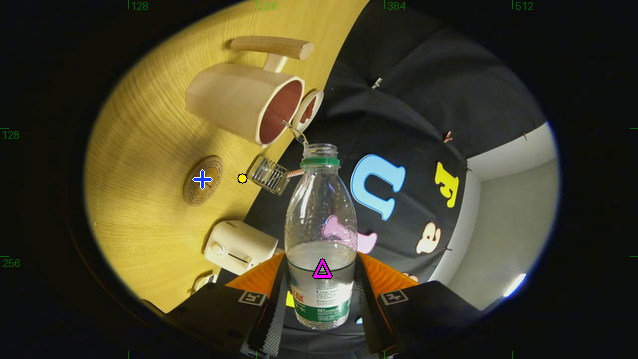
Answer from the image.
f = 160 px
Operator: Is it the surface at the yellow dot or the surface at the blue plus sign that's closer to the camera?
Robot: The surface at the blue plus sign
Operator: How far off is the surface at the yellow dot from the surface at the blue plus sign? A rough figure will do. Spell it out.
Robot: One hundred eighty-three millimetres
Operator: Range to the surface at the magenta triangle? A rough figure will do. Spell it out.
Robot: Ninety-eight millimetres
